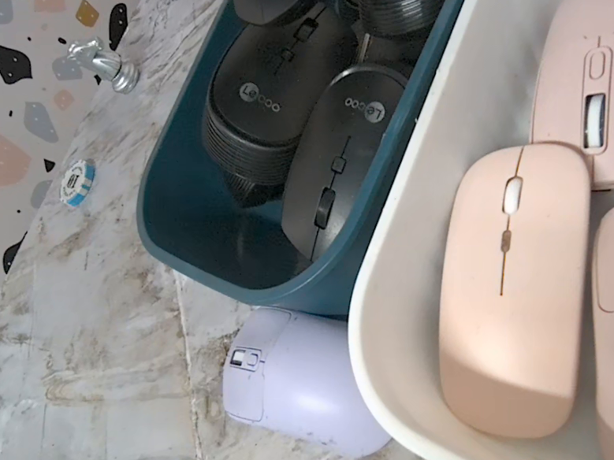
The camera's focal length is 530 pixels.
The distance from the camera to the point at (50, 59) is sixty-three centimetres.
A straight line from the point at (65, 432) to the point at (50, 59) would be thirty-eight centimetres long.
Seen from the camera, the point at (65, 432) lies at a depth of forty centimetres.
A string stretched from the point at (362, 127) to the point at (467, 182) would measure five centimetres.
